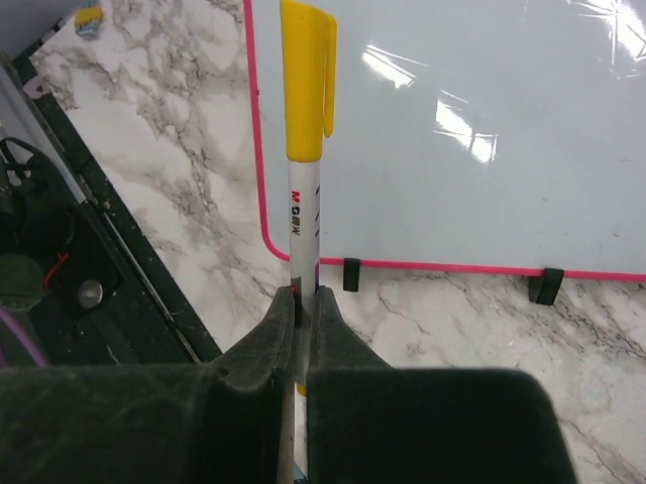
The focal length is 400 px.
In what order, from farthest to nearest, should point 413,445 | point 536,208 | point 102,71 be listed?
point 102,71
point 536,208
point 413,445

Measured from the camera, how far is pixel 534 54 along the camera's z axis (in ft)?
0.828

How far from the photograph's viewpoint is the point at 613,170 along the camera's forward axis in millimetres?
265

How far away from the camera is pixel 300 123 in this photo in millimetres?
113

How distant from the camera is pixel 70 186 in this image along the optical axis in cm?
44.9

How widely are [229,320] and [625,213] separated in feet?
1.085

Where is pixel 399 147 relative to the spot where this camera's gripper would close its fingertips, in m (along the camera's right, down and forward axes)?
(0.060, -0.090, 0.139)

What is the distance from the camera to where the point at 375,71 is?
10.81 inches

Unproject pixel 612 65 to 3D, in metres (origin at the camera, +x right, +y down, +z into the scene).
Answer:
(0.180, -0.113, 0.246)

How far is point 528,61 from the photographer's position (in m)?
0.254

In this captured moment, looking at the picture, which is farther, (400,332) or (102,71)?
(102,71)

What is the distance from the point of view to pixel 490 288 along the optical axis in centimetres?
33.1

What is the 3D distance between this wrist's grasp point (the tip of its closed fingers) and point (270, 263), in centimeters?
23.3

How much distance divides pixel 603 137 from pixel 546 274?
3.96 inches

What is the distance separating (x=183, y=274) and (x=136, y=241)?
0.237ft

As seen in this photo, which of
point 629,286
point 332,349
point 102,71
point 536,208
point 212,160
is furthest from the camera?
point 102,71

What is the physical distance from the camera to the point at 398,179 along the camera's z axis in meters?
0.296

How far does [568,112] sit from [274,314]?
0.253 metres

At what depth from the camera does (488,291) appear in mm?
331

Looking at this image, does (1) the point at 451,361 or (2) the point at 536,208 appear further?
(1) the point at 451,361

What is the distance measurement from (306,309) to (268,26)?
0.240 meters

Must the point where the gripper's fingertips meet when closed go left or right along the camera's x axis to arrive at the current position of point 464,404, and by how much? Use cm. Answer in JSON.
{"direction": "right", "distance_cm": 1.8}

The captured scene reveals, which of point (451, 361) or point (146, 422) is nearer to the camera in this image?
point (146, 422)

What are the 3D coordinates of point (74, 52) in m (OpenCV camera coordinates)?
(-0.309, -0.236, 0.482)

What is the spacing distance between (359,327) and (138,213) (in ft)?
0.858

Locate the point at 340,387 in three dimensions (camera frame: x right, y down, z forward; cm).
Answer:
(0.1, 1.2, 3.4)

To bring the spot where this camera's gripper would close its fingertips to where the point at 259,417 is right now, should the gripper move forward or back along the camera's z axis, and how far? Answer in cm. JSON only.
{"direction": "back", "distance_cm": 10.0}
